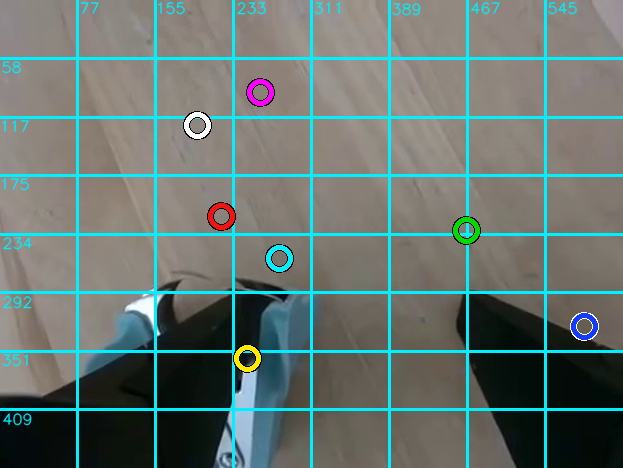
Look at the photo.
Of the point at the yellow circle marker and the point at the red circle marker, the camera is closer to the point at the yellow circle marker.
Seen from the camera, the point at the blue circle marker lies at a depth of 10 cm.
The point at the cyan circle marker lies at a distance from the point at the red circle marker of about 2 cm.
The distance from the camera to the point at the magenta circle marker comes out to 12 cm.
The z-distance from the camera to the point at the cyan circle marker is 12 cm.
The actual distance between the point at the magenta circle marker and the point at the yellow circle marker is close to 7 cm.
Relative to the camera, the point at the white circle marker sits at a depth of 13 cm.
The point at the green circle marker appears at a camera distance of 11 cm.
